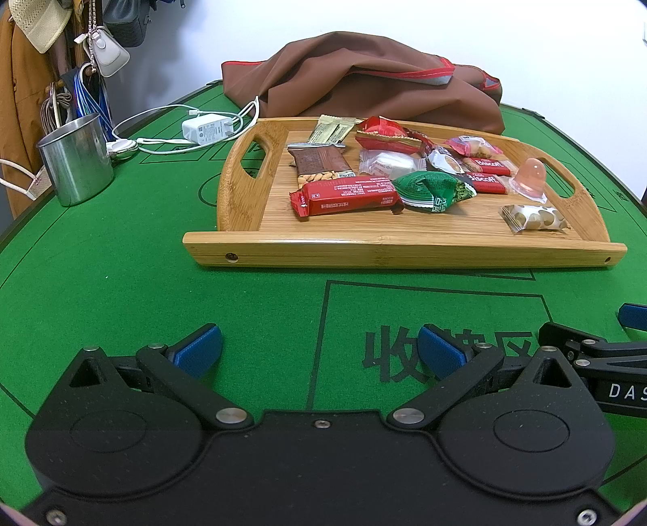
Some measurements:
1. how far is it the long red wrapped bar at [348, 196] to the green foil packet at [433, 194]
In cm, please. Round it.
7 centimetres
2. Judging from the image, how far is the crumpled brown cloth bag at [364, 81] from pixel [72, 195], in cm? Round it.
39 centimetres
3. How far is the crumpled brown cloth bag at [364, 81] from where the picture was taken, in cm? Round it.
34 centimetres
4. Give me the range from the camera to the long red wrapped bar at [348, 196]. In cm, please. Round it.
21 centimetres
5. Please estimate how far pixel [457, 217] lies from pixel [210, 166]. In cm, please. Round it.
26 centimetres
